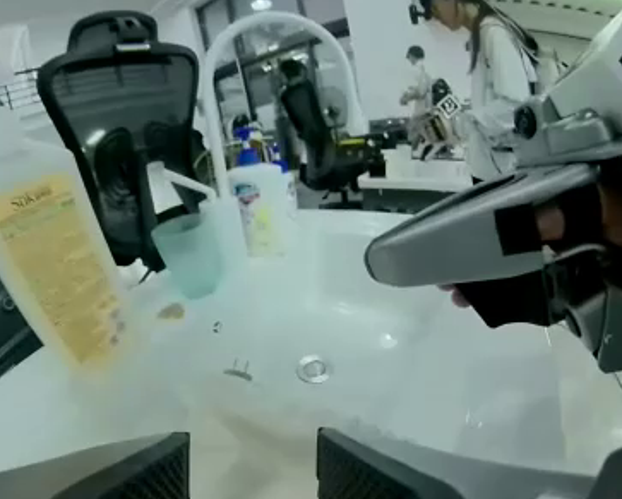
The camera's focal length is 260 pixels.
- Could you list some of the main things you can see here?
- Sink, faucet, bottles, cup, office chairs, grippers, people
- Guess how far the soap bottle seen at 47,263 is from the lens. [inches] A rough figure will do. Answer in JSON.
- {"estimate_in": 5}
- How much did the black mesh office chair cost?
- The photo can't tell me what the chair cost.
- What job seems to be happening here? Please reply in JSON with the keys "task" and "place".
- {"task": "handling or tidying items around a sink with grippers", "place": "white sink"}
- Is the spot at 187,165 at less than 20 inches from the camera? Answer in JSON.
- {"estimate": false}
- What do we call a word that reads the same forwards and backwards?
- A word that reads the same in both directions is called a palindrome.
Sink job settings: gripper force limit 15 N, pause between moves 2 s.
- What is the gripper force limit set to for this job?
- 15 N
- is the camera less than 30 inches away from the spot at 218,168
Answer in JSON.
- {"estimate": true}
